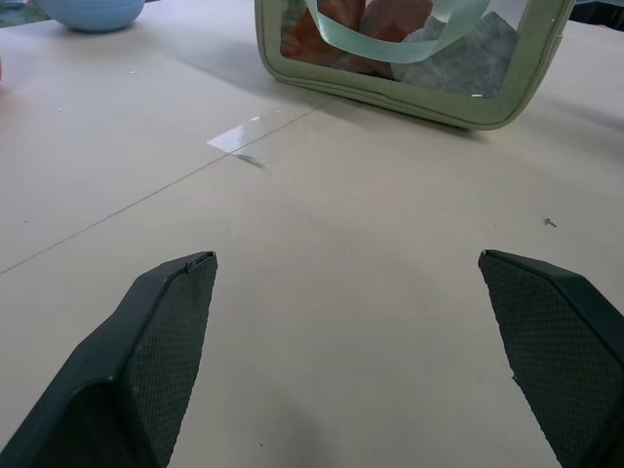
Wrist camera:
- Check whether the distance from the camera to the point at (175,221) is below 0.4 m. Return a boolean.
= true
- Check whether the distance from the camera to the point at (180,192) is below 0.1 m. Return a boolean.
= false
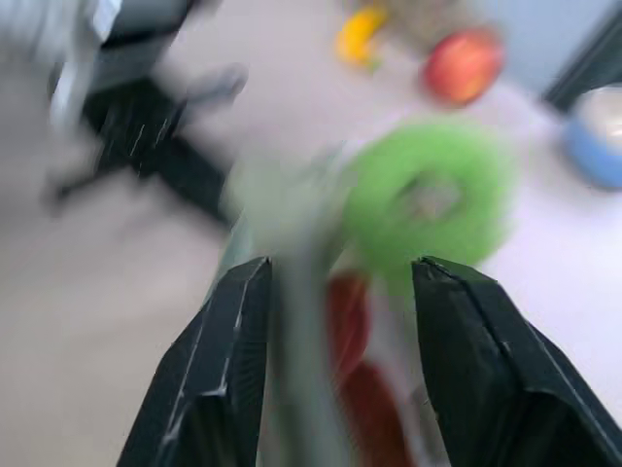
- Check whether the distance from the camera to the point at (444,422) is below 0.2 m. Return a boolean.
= true
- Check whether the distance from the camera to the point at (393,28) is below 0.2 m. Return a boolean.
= false
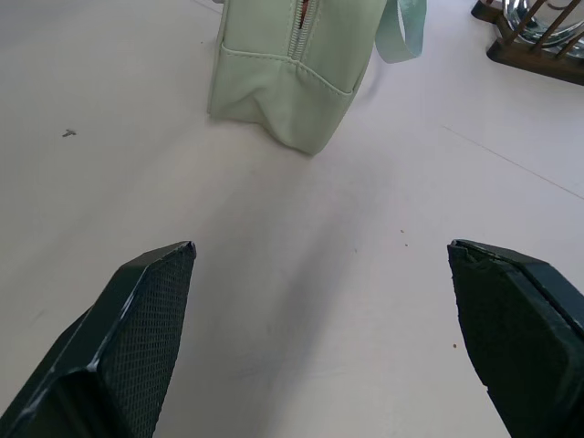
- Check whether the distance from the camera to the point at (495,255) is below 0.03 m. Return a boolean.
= false
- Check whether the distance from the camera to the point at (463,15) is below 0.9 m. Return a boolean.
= true
